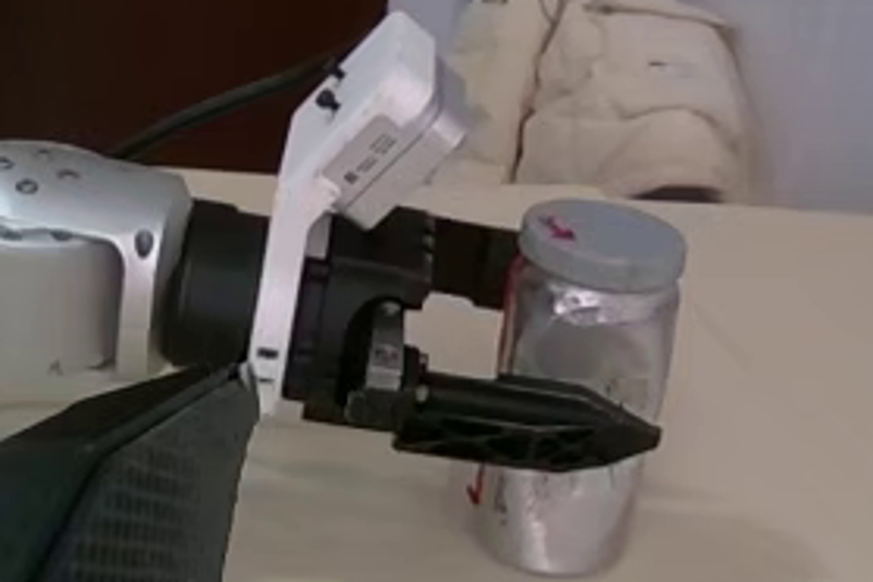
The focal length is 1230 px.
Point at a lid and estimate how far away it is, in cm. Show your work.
Location: (611, 248)
Edge pixels: (520, 245), (686, 245)
Size in pixels = 686 - 520 = 166 px
Real size ≈ 5.0 cm
Depth = focal length × real size / size in pixels = 1230 × 5.0 / 166 = 37.0 cm
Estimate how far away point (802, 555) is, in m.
0.430
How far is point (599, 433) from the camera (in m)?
0.346
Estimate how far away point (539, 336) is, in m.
0.355
